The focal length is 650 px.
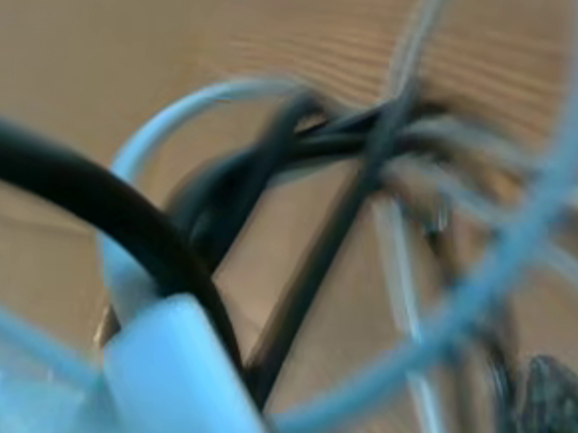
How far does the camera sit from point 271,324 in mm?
537

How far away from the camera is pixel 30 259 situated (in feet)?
2.793

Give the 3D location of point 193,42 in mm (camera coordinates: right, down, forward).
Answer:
(-120, -224, 840)

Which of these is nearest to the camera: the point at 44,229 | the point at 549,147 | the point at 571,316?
the point at 571,316

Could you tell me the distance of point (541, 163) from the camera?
351mm

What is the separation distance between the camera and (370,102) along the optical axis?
1.637 feet

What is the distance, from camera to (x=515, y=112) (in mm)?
375

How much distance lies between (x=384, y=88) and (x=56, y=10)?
461 mm

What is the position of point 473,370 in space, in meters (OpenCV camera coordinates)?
(0.107, 0.089, 0.366)

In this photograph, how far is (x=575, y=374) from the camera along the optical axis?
31.0cm

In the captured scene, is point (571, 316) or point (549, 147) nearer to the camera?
point (571, 316)

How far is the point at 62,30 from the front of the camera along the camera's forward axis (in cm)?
77.5

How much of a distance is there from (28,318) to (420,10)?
2.164ft

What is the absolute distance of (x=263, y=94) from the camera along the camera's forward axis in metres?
0.657

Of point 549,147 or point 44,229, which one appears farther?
point 44,229

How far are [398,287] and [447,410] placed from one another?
89 mm

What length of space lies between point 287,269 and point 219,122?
24.6 cm

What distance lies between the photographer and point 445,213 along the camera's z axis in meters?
0.408

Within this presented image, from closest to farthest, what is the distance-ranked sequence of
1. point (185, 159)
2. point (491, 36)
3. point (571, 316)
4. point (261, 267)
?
point (571, 316), point (491, 36), point (261, 267), point (185, 159)

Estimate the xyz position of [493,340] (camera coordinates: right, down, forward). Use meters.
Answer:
(0.116, 0.070, 0.358)

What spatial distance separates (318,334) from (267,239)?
0.125 m

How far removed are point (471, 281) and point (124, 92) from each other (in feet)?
1.903

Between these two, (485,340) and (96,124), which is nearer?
(485,340)
